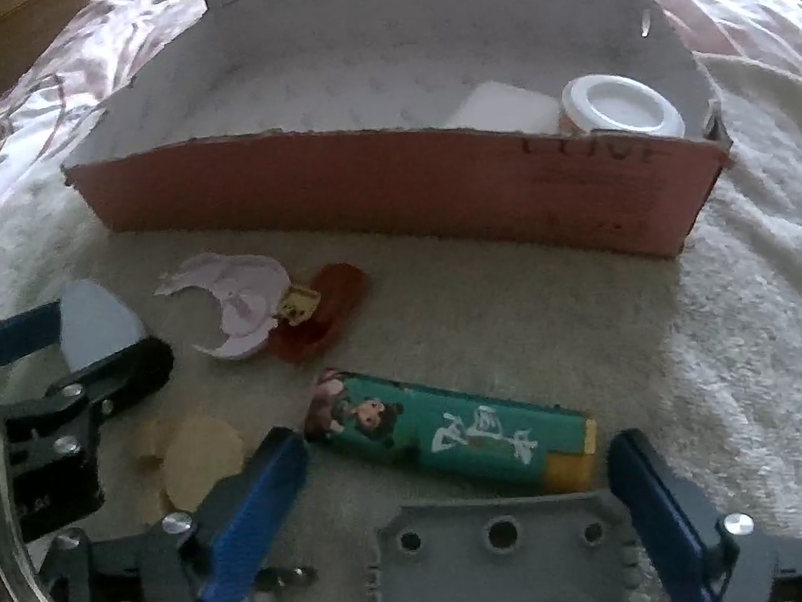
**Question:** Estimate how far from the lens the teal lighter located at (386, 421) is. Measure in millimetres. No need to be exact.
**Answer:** Approx. 109 mm.

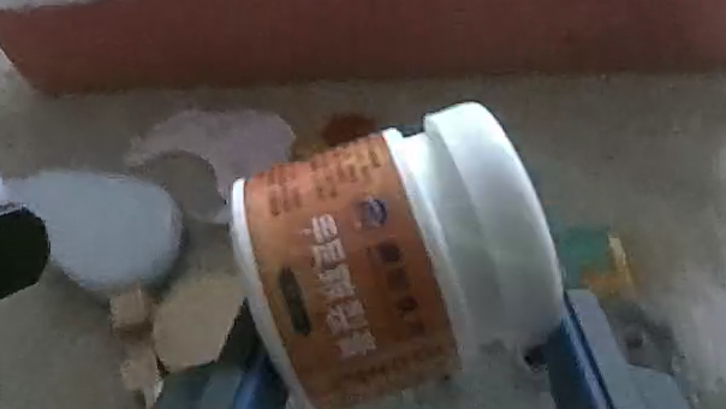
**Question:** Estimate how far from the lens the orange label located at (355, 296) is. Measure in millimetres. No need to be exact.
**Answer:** Approx. 95 mm.

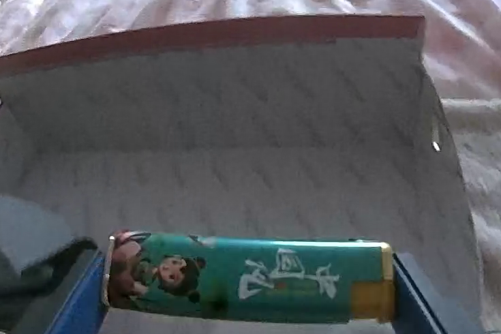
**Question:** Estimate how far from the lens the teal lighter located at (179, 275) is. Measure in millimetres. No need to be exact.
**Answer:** Approx. 105 mm.

